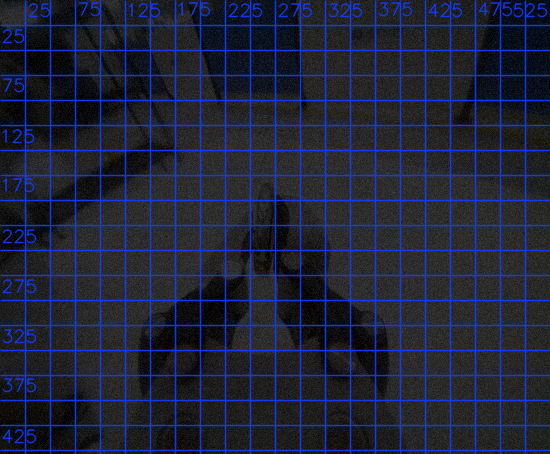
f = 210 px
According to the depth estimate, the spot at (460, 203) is one foot from the camera.
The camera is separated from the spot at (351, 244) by one foot.
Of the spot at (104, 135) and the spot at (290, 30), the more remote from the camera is the spot at (104, 135).
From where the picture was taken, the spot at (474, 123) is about five feet away.
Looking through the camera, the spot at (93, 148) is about eight feet away.
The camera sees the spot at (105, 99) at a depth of three feet.
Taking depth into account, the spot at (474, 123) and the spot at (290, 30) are six feet apart.
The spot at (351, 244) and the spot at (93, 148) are eleven feet apart.
